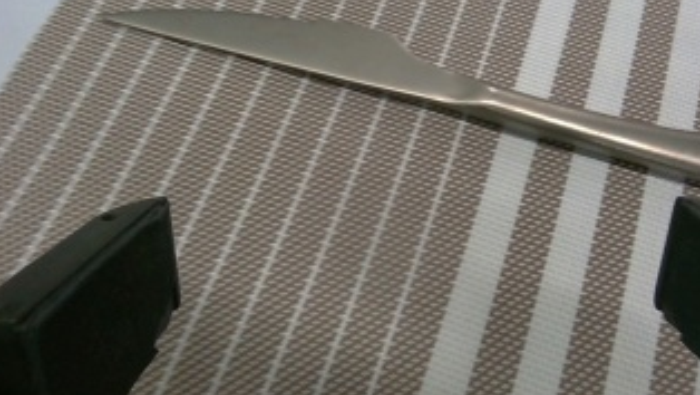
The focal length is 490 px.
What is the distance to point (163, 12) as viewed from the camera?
0.161 metres

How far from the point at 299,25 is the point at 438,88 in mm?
50

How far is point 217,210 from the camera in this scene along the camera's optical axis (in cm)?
14.2

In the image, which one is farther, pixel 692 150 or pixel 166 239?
pixel 692 150

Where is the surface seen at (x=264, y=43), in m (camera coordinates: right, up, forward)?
(-0.028, 0.050, 0.156)

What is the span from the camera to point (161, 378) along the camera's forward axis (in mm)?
129

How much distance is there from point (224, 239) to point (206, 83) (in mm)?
51

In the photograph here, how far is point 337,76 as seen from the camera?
0.152m

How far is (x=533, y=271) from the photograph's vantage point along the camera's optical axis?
134 millimetres

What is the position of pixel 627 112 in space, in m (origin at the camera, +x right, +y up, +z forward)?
(0.088, 0.027, 0.148)

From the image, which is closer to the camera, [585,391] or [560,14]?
[585,391]

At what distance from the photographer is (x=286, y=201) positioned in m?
0.142

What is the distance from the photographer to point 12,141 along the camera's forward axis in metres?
0.149

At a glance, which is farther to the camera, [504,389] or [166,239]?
[504,389]

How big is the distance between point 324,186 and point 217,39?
62mm

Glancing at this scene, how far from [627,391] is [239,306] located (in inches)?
4.14

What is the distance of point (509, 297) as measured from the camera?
0.132 meters

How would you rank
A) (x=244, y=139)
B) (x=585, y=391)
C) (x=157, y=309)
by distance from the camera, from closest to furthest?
(x=157, y=309) < (x=585, y=391) < (x=244, y=139)

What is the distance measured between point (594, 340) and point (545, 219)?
0.035m

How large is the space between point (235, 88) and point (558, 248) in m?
0.109

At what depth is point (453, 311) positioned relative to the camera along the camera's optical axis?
13.2 centimetres

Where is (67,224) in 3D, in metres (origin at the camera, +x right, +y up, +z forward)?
(-0.080, -0.008, 0.141)

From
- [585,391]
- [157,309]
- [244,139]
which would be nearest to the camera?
[157,309]
